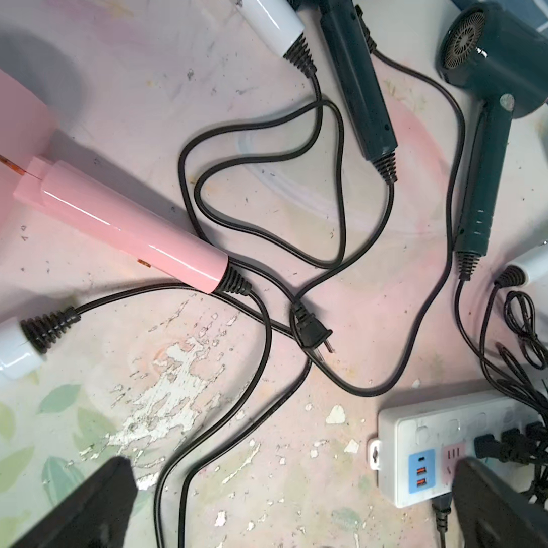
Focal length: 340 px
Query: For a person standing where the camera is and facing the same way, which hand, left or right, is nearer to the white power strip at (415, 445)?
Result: Right
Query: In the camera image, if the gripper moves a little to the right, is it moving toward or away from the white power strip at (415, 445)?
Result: Toward
